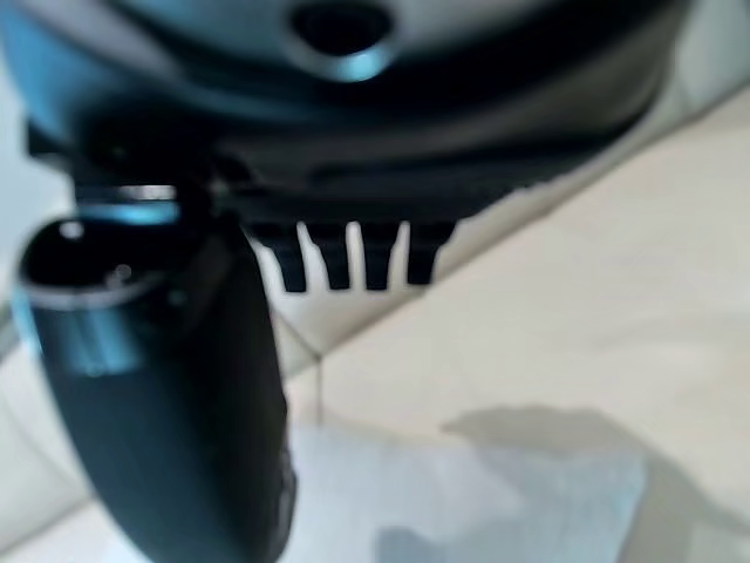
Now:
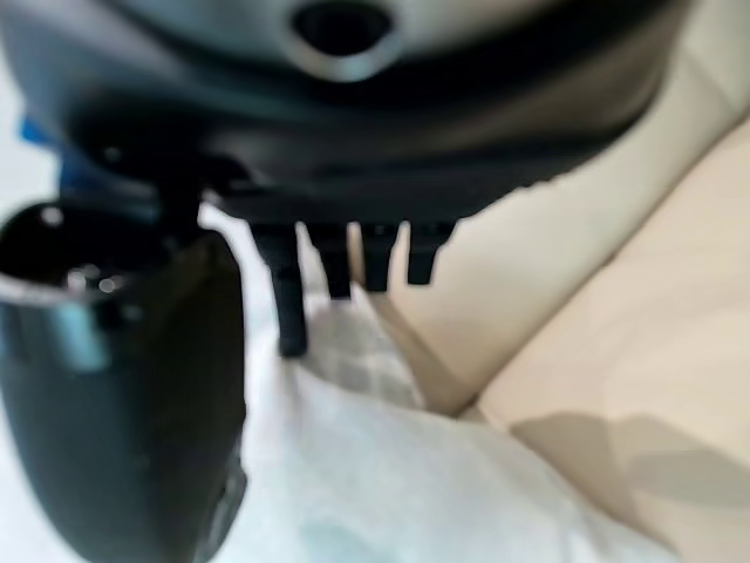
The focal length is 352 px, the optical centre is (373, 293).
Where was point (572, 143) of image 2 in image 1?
on the gripper
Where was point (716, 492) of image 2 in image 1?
[523, 347]
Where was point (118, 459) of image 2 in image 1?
on the gripper
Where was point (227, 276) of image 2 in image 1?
on the gripper
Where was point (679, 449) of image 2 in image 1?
[519, 328]
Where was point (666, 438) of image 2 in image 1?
[517, 322]
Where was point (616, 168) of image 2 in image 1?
hidden
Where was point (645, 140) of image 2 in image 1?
hidden
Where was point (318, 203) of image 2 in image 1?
on the gripper
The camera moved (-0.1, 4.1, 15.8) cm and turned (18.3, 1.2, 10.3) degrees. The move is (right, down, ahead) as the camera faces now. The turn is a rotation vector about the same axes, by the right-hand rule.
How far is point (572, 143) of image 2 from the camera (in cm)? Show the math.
Same point in image 1: it moves with the camera, so can't triangulate
Depth ≈ 6.1 cm
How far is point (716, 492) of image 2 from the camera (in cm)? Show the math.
Same point in image 1: (523, 347)
Lens distortion: small
Without the rotation = (523, 347) rotated by (-18.3, -1.2, -10.3) degrees = (546, 439)
Shift in x = 546 - 716 = -170 px
Pixels from centre = 546 - 373 = 173 px
Depth = (focal length × move right - pixels from centre × move ahead) / shift = (352 × (-0.1) - 173 × 15.8) / (-170) = (-35.2 - 2733.4) / (-170) = -2768.6 / (-170) = 16.3 cm
